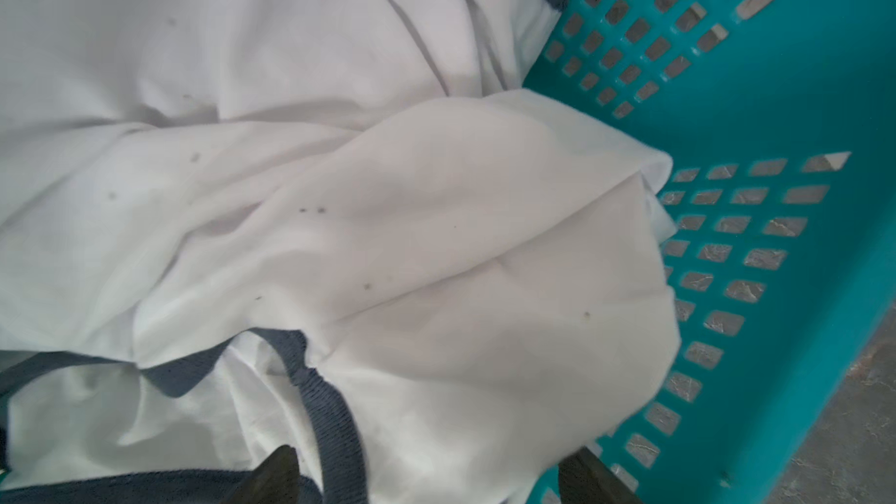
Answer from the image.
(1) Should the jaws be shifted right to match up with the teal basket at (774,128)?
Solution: yes
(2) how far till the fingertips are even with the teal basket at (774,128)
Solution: roughly 2.1 inches
